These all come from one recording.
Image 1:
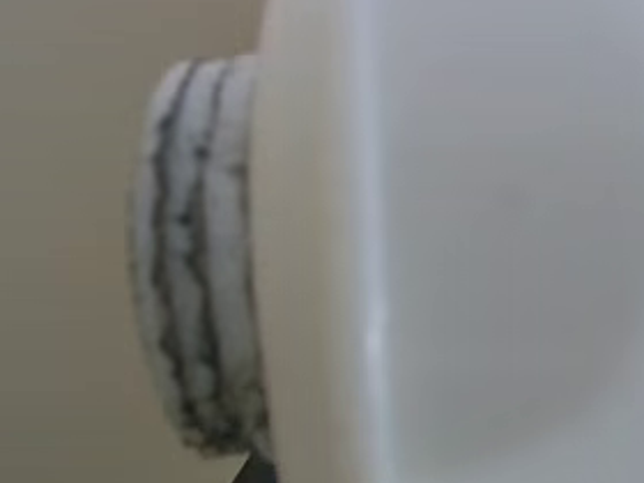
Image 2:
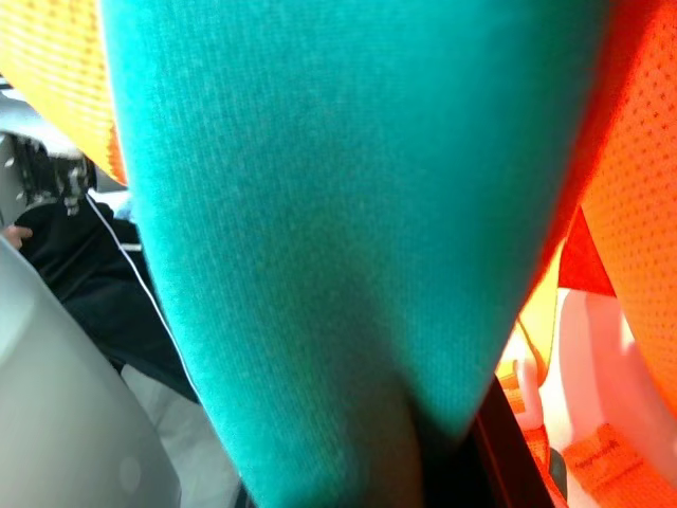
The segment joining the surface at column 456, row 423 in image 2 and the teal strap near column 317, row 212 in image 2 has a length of 3.8cm.
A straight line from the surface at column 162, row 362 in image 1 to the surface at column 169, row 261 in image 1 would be 0.7cm long.
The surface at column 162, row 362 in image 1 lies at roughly 6.2cm from the camera.
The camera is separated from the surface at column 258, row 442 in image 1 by 6.1cm.
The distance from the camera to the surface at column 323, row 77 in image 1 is 5.9cm.
